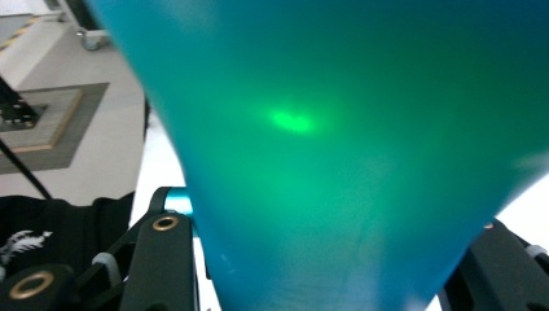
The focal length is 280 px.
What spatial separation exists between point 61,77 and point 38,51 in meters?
0.46

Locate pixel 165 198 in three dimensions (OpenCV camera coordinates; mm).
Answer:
(-34, 14, 88)

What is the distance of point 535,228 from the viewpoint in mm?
224

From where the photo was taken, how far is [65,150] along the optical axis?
47.48 inches

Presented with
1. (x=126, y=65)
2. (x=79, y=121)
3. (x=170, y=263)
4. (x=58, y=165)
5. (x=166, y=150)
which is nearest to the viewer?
(x=170, y=263)

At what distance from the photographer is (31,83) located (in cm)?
156.3

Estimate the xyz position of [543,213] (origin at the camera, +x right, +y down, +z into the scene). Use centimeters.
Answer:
(22.3, 4.8, 23.2)

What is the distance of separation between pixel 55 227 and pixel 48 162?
111.0 cm

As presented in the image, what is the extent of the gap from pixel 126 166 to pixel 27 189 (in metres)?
0.38

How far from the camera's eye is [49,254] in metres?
0.28

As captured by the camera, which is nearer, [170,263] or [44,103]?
[170,263]

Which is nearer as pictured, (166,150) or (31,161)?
(166,150)

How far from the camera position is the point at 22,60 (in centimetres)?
174.5

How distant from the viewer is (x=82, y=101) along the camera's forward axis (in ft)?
4.71

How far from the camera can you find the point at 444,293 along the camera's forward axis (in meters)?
0.07

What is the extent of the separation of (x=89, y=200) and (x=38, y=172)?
1.016 ft

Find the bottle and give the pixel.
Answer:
(337, 144)

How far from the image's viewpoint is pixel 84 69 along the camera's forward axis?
164.5 centimetres
